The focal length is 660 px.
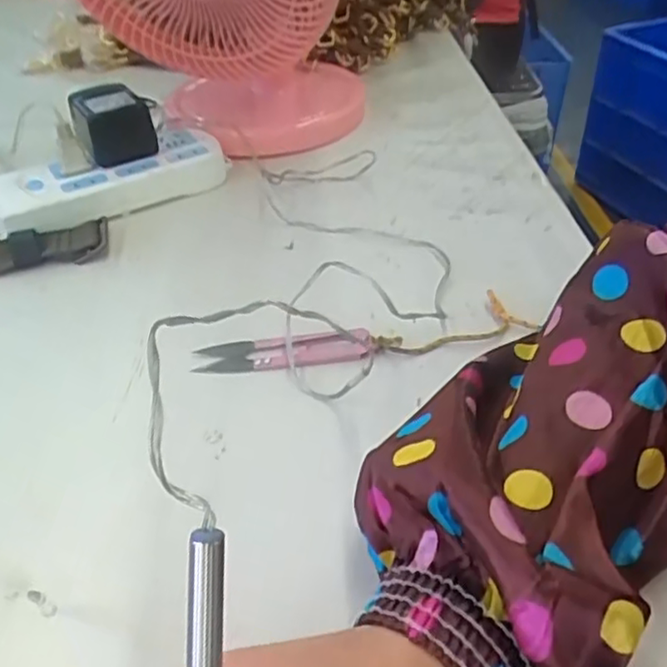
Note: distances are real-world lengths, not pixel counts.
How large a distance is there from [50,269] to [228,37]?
24.4 cm

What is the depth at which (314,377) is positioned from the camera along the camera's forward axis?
36.9cm

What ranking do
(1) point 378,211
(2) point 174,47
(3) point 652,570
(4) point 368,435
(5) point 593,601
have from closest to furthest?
(5) point 593,601, (3) point 652,570, (4) point 368,435, (1) point 378,211, (2) point 174,47

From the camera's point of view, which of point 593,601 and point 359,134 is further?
point 359,134

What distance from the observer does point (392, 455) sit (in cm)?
24.8

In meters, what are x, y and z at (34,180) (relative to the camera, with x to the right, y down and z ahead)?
(-0.232, -0.118, 0.512)

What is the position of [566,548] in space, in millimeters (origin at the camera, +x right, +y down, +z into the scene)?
(80, 74, 226)

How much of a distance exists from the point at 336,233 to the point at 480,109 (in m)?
0.250

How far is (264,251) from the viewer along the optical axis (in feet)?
1.607

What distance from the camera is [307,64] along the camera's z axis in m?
0.698

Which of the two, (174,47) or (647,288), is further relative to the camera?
(174,47)

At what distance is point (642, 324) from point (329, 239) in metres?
0.252

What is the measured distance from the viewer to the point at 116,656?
255mm

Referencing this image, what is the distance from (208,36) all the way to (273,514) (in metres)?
0.417

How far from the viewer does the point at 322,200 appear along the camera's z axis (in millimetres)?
526

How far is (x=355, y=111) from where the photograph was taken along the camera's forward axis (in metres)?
0.610

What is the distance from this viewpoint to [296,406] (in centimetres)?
35.5

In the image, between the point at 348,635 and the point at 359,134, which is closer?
the point at 348,635

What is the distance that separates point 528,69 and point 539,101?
197mm

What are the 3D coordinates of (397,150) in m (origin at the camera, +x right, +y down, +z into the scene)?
(0.055, -0.157, 0.568)

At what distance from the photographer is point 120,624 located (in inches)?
10.41

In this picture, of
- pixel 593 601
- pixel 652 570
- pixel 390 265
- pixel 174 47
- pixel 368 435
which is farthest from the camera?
pixel 174 47

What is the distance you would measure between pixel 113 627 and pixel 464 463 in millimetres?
156
